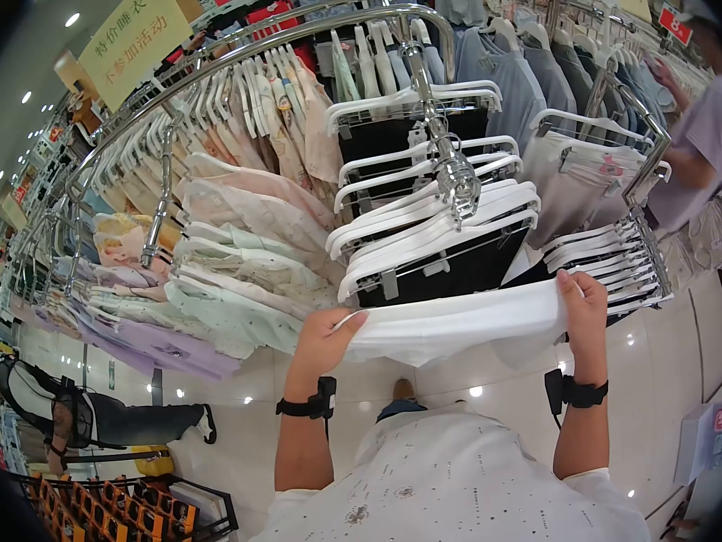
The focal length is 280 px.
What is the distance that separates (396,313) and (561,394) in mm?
287

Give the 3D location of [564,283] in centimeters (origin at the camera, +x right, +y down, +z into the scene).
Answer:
(26.6, 1.9, 29.4)

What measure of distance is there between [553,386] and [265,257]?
0.559 meters

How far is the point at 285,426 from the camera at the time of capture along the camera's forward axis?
35.1 centimetres

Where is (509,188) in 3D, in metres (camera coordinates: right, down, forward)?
(0.243, -0.134, 0.396)

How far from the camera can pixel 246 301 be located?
1.641ft

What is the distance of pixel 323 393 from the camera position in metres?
0.416

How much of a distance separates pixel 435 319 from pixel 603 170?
0.556m

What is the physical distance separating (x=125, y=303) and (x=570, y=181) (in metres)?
1.135

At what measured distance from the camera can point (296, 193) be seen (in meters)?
0.636

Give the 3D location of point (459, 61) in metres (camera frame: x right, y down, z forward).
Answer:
(0.311, -0.666, 0.661)

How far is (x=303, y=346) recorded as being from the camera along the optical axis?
36.4 centimetres

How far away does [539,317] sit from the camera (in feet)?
1.038

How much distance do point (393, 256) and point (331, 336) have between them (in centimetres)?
13.8

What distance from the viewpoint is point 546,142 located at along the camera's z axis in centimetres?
44.3

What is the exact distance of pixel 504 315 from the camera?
339 mm

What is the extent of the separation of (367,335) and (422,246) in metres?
0.143

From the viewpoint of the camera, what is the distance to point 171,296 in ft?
1.781

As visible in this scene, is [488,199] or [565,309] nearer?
[565,309]
